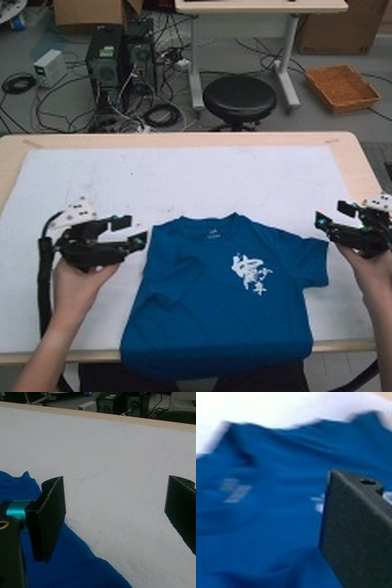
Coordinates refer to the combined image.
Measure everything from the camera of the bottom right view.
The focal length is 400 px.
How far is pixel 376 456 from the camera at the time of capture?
401 mm

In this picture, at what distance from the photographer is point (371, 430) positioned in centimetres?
43.4

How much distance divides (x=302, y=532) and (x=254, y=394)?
21.0 centimetres

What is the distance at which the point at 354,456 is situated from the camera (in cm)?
38.2

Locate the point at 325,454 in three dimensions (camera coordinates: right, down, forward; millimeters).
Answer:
(25, -31, 369)

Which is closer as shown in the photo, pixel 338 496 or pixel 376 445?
pixel 338 496

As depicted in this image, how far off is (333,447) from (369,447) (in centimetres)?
5.1

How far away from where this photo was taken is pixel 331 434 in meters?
0.398

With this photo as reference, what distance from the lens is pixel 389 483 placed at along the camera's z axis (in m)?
0.373

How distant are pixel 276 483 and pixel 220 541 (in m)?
0.085

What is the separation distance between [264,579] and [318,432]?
0.203m

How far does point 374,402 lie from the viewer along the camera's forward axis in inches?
21.05

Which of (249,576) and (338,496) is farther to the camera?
(249,576)

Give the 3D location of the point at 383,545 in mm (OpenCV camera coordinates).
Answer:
(18, 12, 89)

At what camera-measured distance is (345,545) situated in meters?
0.106

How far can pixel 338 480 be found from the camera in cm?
11.6

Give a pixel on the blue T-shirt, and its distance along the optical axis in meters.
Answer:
(278, 550), 0.260 meters
